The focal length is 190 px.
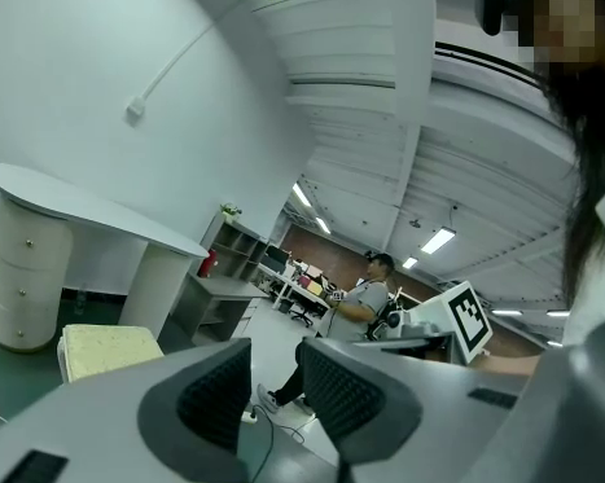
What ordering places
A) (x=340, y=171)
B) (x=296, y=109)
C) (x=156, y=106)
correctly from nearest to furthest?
(x=156, y=106)
(x=296, y=109)
(x=340, y=171)

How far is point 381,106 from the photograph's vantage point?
140.6 cm

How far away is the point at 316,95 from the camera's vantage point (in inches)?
63.65

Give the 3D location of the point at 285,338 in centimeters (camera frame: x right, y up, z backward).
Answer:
(-24.2, -157.3, -296.1)

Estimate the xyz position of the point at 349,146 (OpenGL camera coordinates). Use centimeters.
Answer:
(61.4, 119.7, -235.3)

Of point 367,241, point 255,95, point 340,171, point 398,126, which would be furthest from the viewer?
point 367,241

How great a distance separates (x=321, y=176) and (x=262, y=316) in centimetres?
272.5

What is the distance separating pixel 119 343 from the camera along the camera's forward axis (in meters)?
0.452

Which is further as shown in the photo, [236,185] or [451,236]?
[451,236]

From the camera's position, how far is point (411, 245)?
4213 millimetres

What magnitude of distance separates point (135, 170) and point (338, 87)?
5.941ft

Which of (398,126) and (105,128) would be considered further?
(398,126)

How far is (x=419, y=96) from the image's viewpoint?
107.1 centimetres

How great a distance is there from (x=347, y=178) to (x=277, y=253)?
6.787 ft

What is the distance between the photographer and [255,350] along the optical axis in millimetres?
2202

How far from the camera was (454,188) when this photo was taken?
6.741ft

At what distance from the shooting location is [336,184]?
3452 millimetres

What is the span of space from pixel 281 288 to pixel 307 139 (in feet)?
10.737

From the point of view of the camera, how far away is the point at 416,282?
4911 mm

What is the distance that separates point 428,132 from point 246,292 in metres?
2.360

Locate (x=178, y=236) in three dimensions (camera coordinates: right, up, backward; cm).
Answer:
(-77.5, 3.3, -107.5)

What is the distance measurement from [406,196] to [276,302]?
10.271 ft

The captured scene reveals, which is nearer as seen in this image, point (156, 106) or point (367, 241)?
point (156, 106)
